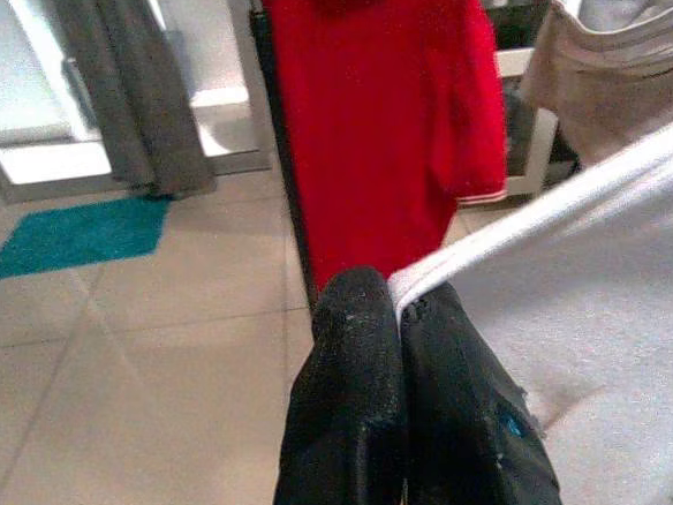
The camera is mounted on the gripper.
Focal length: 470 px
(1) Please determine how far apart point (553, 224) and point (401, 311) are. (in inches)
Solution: ~1.1 inches
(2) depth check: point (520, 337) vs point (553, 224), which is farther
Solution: point (520, 337)
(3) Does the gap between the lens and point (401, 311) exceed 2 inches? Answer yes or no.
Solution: yes
